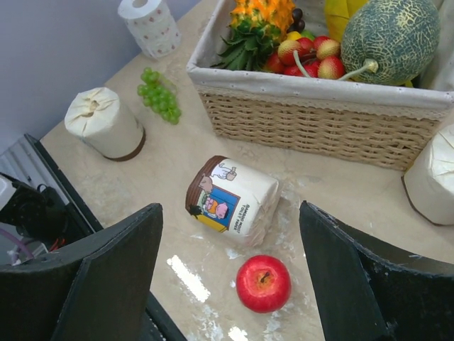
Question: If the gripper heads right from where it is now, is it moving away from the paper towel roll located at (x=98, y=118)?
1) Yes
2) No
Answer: 1

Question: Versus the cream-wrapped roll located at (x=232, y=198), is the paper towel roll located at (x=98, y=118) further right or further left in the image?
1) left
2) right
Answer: 1

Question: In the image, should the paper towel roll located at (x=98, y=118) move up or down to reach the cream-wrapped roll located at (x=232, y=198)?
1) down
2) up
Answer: 1

